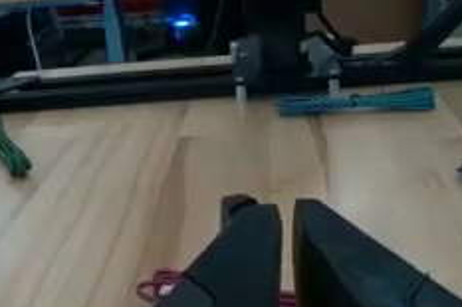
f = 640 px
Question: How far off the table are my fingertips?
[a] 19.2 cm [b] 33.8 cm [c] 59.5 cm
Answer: a

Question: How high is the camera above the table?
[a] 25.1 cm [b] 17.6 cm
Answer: a

